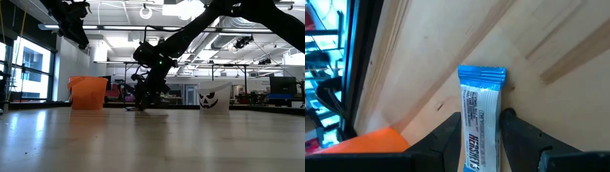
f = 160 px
Please report the distance between the fingertips and the blue-and-white candy bar at x=480, y=121. -> 0.6 inches
